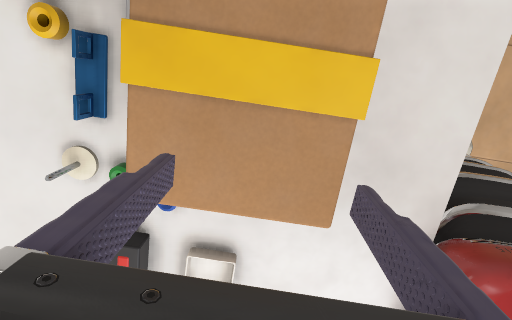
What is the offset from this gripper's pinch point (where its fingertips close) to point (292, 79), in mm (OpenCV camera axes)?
(30, -97, 78)

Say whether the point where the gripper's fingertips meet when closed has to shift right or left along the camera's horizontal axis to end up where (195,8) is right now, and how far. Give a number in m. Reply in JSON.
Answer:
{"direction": "left", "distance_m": 0.063}

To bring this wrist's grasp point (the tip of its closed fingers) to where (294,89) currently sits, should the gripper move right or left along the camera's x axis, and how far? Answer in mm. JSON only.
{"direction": "right", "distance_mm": 32}

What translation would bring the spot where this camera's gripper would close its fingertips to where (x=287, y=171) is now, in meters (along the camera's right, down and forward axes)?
(0.028, -0.005, 0.108)

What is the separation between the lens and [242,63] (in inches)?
11.12

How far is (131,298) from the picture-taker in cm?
6.5

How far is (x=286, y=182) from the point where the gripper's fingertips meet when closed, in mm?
116

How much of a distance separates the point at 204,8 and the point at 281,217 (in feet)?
0.753

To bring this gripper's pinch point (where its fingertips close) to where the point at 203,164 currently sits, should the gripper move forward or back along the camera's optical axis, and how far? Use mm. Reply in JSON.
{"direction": "forward", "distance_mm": 108}

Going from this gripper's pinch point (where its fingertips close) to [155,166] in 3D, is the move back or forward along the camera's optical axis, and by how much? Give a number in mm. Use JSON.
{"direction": "back", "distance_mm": 33}

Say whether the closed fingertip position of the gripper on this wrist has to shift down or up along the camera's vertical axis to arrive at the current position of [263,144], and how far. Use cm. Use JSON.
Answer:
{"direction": "up", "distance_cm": 3.4}

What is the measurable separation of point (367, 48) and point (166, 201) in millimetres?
264

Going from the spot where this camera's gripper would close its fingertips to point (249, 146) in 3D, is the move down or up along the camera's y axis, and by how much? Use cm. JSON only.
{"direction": "up", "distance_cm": 3.2}

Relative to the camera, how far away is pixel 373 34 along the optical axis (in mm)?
275

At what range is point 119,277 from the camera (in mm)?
71

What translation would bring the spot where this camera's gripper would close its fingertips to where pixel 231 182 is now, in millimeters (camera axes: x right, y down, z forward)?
(-33, 7, 114)

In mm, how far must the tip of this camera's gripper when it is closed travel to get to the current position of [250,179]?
113

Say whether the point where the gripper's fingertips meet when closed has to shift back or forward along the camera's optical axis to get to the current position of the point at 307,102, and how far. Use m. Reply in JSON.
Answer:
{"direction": "forward", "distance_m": 0.084}

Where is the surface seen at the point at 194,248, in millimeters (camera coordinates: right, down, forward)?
(-116, 167, 547)

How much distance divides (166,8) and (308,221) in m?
0.264
